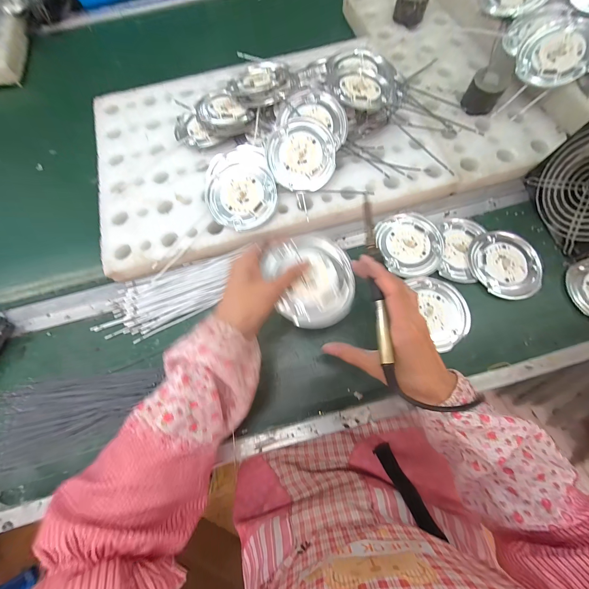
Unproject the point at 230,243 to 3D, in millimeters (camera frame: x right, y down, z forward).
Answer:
(-93, -74, 368)

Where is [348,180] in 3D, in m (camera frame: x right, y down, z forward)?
(0.084, -0.178, 0.394)

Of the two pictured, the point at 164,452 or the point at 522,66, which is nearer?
the point at 164,452

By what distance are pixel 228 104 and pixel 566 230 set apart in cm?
54.9

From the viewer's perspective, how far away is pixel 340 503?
0.35 metres

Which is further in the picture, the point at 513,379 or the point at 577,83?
the point at 577,83

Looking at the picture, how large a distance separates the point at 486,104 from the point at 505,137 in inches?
2.57

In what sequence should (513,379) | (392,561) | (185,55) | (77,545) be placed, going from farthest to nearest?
(185,55)
(513,379)
(392,561)
(77,545)

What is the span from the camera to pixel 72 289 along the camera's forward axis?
395 millimetres

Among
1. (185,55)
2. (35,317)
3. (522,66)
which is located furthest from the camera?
(185,55)

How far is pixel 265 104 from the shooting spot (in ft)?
1.32

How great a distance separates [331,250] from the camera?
29.9 centimetres

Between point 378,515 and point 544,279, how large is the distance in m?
0.40

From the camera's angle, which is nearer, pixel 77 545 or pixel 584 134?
pixel 77 545

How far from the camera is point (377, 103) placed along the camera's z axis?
0.39m

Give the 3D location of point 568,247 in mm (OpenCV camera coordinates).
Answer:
(400, -68, 369)

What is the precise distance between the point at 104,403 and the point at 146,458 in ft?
0.58

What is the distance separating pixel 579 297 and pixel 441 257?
191mm

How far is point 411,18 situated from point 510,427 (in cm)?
73.4

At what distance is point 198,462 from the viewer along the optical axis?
238 mm

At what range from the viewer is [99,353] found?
0.35 meters

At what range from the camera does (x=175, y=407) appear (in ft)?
0.73

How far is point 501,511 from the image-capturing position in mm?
249
